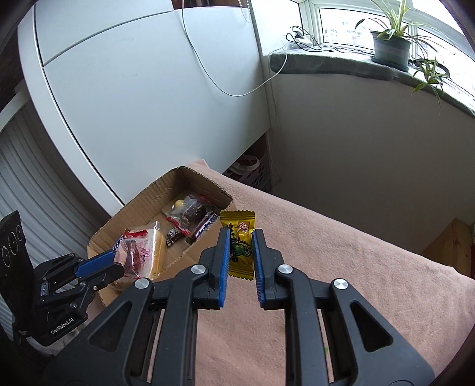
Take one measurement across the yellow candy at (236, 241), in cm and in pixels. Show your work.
Actual span ≈ 4.7 cm
Endpoints: (236, 277), (237, 210)
Apparent span = √((237 - 236)² + (277 - 210)²) = 67 px
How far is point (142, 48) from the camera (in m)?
0.26
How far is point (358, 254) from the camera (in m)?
0.21
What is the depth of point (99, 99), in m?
0.24
